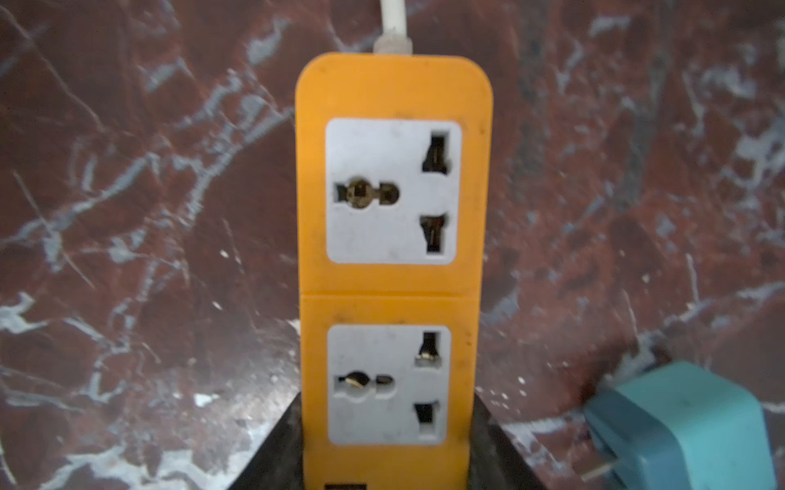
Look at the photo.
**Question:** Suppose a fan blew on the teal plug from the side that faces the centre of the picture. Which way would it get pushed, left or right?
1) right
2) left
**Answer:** 1)

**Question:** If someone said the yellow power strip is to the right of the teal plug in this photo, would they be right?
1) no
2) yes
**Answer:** 1)

